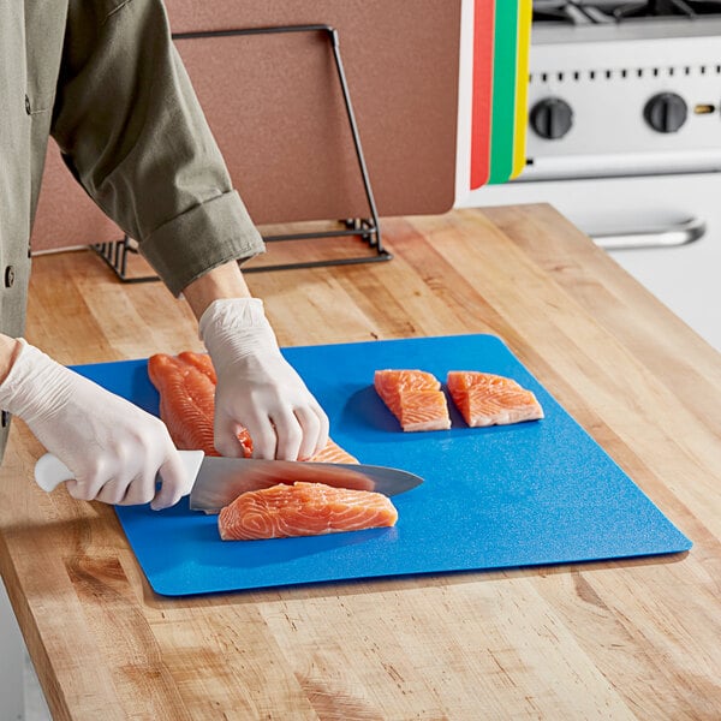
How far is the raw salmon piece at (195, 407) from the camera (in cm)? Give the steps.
Edge pixels: (148, 360), (357, 461)
Actual span ≈ 22.3 cm
Span in the image = √((357 − 148)² + (461 − 360)²) = 232 px
Focal length ≈ 2690 px
Distance from the camera = focal length × actual span / span in the image = 2690 × 22.3 / 232 = 258.6 cm
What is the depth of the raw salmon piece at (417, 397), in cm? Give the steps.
Edge pixels: (377, 394), (445, 395)
Actual span ≈ 6.5 cm
Span in the image = √((445 − 377)² + (395 − 394)²) = 68 px
Distance from the camera = focal length × actual span / span in the image = 2690 × 6.5 / 68 = 257.1 cm
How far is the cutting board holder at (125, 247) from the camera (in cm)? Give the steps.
Edge pixels: (90, 247), (386, 249)
Actual span ≈ 33.0 cm
Span in the image = √((386 − 90)² + (249 − 247)²) = 296 px
Distance from the camera = focal length × actual span / span in the image = 2690 × 33.0 / 296 = 299.9 cm
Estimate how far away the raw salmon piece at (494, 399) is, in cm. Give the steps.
Edge pixels: (451, 399), (537, 399)
Actual span ≈ 8.2 cm
Span in the image = 537 − 451 = 86 px
Distance from the camera = focal length × actual span / span in the image = 2690 × 8.2 / 86 = 256.5 cm
